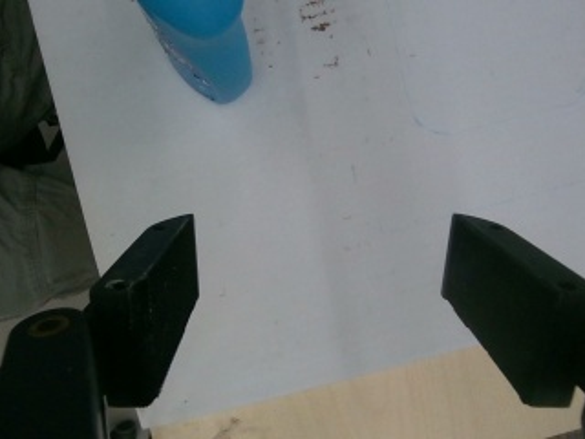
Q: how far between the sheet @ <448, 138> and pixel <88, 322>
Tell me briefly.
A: It's about 0.349 m.
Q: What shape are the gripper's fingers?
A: Blocky, with angled sides
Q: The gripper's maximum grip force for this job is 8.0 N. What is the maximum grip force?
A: 8.0 N
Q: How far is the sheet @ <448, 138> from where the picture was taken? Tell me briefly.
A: Estimated at 0.357 m.
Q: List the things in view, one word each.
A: Bottle, sheet, table, gripper, fabric
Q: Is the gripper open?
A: Yes, its two jaws are apart.
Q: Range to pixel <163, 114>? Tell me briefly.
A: Looks like 0.338 m.
